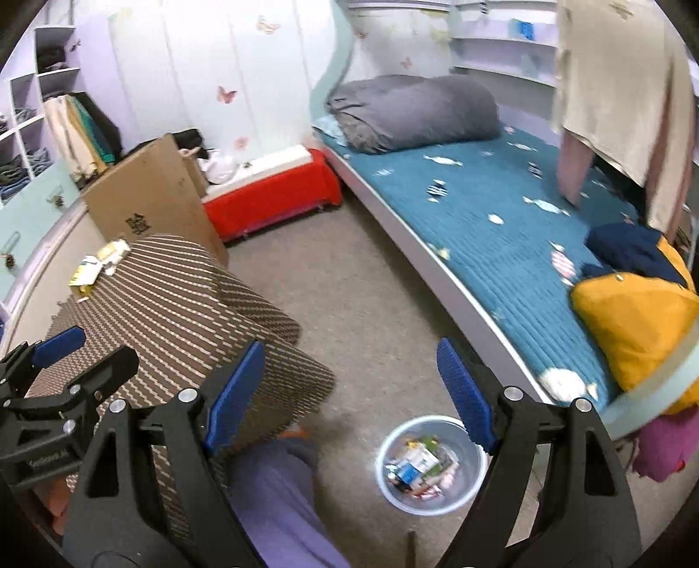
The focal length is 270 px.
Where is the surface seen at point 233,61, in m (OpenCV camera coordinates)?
(-0.706, -1.233, 1.130)

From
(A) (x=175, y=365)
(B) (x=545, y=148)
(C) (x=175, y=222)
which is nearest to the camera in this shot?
(A) (x=175, y=365)

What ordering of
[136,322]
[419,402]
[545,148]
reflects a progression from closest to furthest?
[136,322]
[419,402]
[545,148]

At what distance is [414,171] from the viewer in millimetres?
1025

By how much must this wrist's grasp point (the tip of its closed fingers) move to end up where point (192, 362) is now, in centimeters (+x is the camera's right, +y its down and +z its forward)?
(-15.9, 5.6, 9.3)

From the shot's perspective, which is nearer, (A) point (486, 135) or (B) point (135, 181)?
(B) point (135, 181)

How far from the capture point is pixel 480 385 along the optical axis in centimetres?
8.1

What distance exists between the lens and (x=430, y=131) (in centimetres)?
114.0

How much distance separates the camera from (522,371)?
0.43 metres

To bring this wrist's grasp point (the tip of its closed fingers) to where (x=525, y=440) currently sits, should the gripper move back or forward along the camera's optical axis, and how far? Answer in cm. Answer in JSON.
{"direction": "back", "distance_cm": 7.6}

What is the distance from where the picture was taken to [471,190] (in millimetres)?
865

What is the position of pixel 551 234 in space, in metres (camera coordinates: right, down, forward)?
(0.601, -0.105, 0.645)

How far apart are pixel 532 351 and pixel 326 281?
3.157 ft

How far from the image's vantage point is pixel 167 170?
0.90 m

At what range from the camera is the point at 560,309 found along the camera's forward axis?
1.532 feet

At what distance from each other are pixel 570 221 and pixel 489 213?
311 mm

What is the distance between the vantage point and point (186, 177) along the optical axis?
1.11 m

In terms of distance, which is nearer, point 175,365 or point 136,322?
point 175,365

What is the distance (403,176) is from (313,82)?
1005mm

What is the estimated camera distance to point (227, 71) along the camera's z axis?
45.59 inches

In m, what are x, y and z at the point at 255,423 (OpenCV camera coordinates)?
(-0.136, 0.218, 0.319)

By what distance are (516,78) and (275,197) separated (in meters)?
1.69

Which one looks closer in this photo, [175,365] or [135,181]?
[175,365]

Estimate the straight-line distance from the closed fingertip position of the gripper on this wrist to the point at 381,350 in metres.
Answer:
0.88

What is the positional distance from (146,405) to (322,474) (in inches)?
27.77

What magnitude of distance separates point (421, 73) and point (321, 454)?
224.3 centimetres

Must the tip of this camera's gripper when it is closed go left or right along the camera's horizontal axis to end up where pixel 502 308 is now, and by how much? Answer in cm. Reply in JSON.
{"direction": "right", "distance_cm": 32.5}
